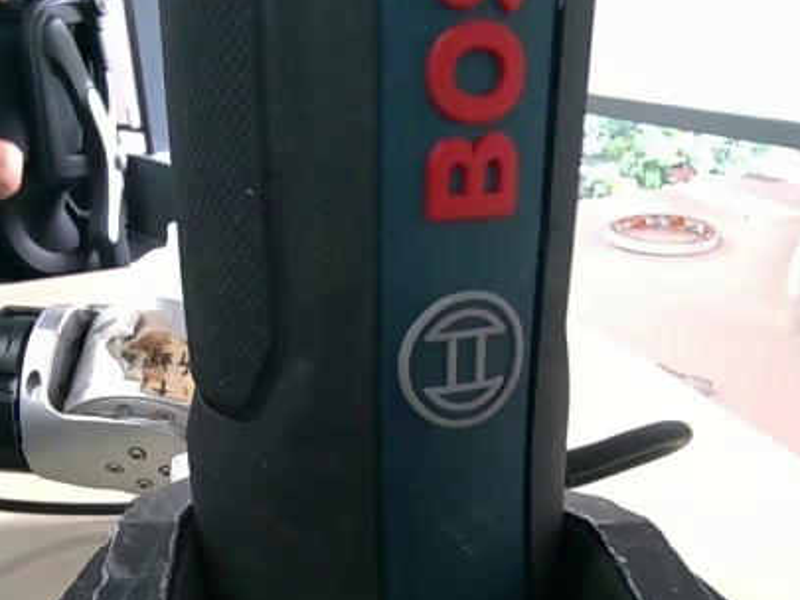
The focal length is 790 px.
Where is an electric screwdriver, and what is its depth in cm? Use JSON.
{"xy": [378, 103], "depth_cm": 5.7}
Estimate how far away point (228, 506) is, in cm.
7.1
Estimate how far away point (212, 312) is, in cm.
6.6
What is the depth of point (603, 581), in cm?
7.0
